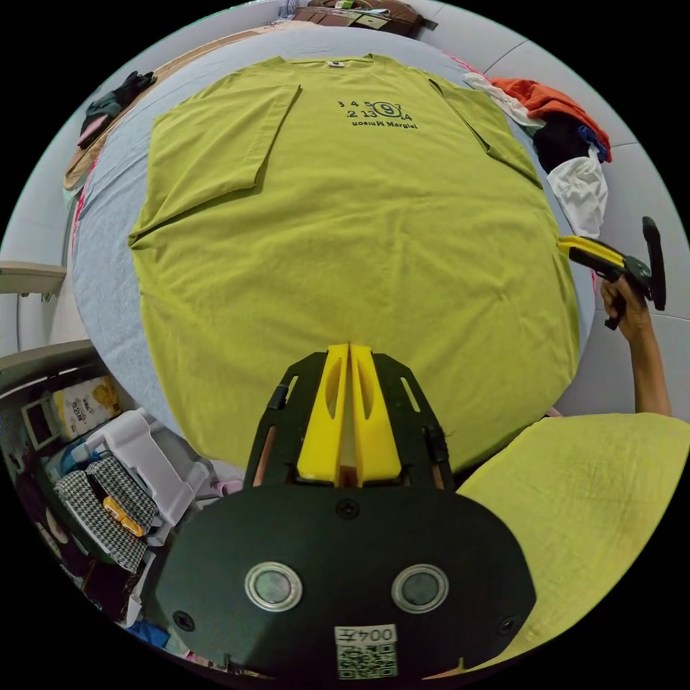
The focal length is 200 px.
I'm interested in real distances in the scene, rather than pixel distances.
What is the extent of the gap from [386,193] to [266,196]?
0.14 metres

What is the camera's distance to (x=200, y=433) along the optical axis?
0.19 m

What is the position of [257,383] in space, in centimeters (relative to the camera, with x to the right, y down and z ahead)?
(-9.6, 3.3, 19.7)

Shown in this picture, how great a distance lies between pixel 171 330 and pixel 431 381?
30.8cm

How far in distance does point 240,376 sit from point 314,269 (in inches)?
5.27

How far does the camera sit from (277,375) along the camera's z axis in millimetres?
200

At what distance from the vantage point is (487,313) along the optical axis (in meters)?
0.23

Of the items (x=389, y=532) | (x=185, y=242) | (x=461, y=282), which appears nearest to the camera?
(x=389, y=532)

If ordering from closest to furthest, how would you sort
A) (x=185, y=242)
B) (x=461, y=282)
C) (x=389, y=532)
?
(x=389, y=532) → (x=185, y=242) → (x=461, y=282)

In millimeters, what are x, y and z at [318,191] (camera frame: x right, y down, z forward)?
(-34, -177, 180)

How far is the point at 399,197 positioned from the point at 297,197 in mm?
119

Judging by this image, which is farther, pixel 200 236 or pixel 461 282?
pixel 461 282

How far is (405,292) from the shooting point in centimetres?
21.2

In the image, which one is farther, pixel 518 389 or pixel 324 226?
pixel 518 389

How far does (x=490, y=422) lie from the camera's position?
25.8 cm

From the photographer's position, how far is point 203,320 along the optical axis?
0.583 ft

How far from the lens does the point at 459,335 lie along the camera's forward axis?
0.23 meters

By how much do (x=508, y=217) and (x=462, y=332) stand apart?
0.23 metres

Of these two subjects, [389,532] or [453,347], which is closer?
[389,532]

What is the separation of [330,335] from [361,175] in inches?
7.70

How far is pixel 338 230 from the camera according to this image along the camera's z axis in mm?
191

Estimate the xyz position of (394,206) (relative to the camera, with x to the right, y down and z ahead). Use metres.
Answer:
(0.053, -0.170, 0.197)

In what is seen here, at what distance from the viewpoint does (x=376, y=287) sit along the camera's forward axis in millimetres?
206
